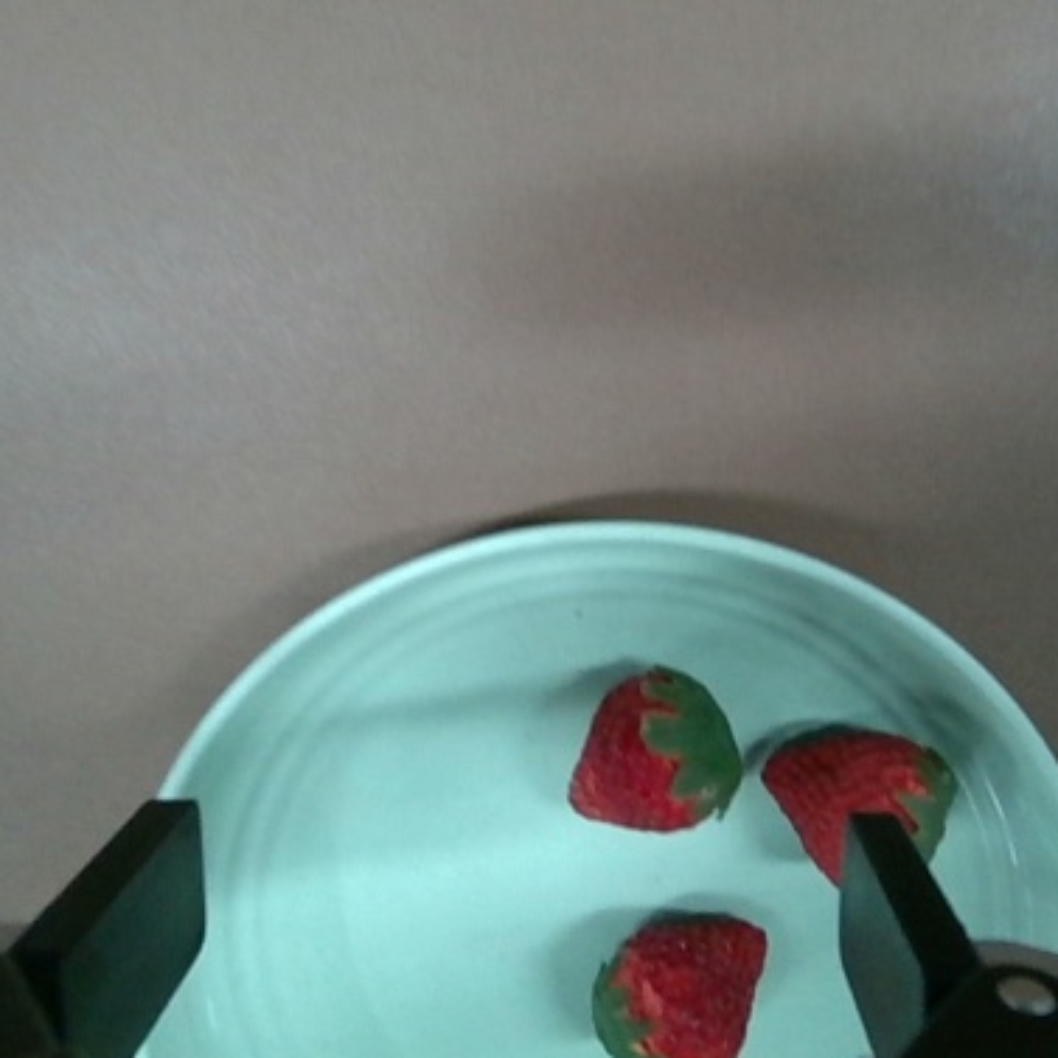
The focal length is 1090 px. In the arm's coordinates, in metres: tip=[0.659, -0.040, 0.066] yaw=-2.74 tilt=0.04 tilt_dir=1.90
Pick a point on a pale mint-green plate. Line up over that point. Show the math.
Pale mint-green plate: at (419, 910)
Where the gripper would land: (545, 712)
Error right in the picture ≈ -0.028 m
Error up in the picture ≈ -0.047 m
Picture right, in the arm's axes = (cos(yaw), sin(yaw)) = (cos(-2.74), sin(-2.74)) = (-0.920, -0.391)
Picture up, in the arm's axes = (-sin(yaw), cos(yaw)) = (0.391, -0.920)
Move = error right · picture right + error up · picture up = -0.028 · (-0.920, -0.391) + (-0.047) · (0.391, -0.920) = (0.007, 0.054) m
Target = tip + move = (0.659, -0.040) + (0.007, 0.054) = (0.666, 0.014) m
Distance to move = √(0.007² + 0.054²) = 0.054 m
Lined up before moving (within 0.02 m)? 0.054 ≥ 0.02, so no
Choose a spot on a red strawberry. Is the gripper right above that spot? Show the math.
Red strawberry: at (674, 994)
Where the gripper would land: (545, 712)
Error right in the picture ≈ 0.026 m
Error up in the picture ≈ -0.052 m
Picture right, in the arm's axes = (cos(yaw), sin(yaw)) = (cos(-2.74), sin(-2.74)) = (-0.920, -0.391)
Picture up, in the arm's axes = (-sin(yaw), cos(yaw)) = (0.391, -0.920)
Move = error right · picture right + error up · picture up = 0.026 · (-0.920, -0.391) + (-0.052) · (0.391, -0.920) = (-0.044, 0.038) m
Target = tip + move = (0.659, -0.040) + (-0.044, 0.038) = (0.615, -0.002) m
Distance to move = √((-0.044)² + 0.038²) = 0.058 m
Lined up (within 0.02 m)? 0.058 ≥ 0.02, so no
